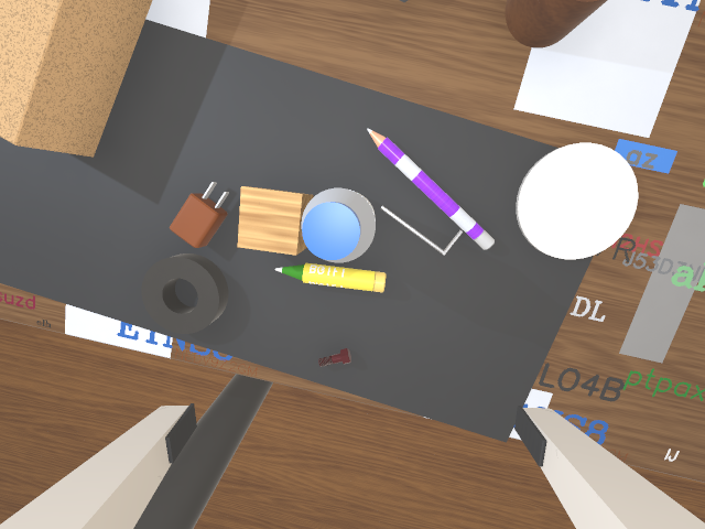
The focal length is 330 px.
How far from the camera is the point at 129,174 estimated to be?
0.951ft

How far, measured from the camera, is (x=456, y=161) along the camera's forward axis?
0.889ft

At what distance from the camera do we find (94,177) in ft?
0.960

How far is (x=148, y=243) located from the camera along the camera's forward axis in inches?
11.84

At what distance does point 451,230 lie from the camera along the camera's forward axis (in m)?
0.282

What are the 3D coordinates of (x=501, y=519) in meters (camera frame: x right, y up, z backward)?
(0.574, -0.980, -1.280)

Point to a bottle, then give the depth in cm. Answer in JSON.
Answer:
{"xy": [338, 225], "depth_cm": 17.0}

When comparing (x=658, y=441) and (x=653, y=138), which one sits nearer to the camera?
(x=653, y=138)

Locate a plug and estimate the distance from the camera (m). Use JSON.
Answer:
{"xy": [199, 218], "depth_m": 0.272}

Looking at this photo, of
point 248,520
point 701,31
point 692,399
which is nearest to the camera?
point 701,31

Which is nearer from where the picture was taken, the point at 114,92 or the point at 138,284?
the point at 114,92

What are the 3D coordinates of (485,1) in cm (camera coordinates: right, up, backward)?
(9.9, 19.6, -24.9)

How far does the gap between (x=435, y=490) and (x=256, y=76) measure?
1.485m

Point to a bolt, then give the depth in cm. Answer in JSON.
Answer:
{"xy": [336, 358], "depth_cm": 30.0}

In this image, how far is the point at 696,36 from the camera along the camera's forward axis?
0.245 m

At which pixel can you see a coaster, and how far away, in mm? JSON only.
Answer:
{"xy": [576, 201], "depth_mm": 267}

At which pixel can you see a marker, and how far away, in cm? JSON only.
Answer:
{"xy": [337, 277], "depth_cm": 27.8}

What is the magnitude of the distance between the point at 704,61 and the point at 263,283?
38.5cm

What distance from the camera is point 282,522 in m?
1.349

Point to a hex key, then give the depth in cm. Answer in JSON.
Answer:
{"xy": [420, 235], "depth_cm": 28.1}

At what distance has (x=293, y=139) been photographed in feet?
0.904

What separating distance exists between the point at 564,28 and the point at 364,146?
0.155 metres

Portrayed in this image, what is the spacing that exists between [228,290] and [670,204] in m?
0.378
